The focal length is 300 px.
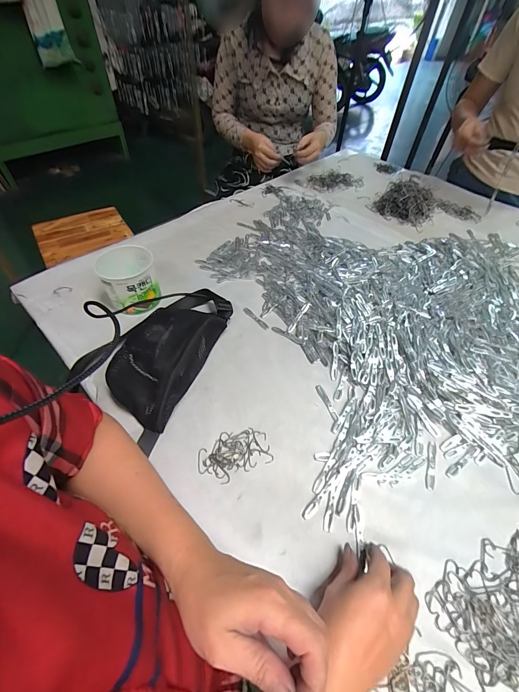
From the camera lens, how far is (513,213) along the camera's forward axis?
914 mm

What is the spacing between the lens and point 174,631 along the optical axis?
267 millimetres

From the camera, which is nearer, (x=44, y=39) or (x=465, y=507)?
(x=465, y=507)

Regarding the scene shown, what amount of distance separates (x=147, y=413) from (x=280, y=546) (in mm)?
249

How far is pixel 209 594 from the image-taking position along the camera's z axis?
0.215 m

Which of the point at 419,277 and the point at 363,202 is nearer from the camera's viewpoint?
the point at 419,277

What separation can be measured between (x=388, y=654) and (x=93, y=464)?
1.029ft

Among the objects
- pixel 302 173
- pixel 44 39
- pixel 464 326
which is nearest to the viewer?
pixel 464 326

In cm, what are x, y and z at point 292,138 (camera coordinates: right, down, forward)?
(12.2, -76.0, 111.7)

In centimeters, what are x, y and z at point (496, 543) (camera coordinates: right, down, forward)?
(28.4, 23.7, 36.5)

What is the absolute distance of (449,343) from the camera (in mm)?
534

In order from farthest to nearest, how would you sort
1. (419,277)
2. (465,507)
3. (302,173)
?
(302,173), (419,277), (465,507)

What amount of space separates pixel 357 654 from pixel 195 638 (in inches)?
5.61

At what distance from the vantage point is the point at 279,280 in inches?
25.57

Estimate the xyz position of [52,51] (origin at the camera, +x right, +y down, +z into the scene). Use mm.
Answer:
(-1270, -1810, 1870)

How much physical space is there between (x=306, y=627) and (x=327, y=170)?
3.849ft

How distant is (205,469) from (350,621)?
0.220 meters

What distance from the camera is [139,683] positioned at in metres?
0.206

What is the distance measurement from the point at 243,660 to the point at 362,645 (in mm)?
117

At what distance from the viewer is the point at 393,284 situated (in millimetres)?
630

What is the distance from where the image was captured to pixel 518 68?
83.9 cm

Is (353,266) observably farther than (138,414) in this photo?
Yes

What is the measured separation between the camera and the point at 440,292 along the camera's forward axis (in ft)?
2.072
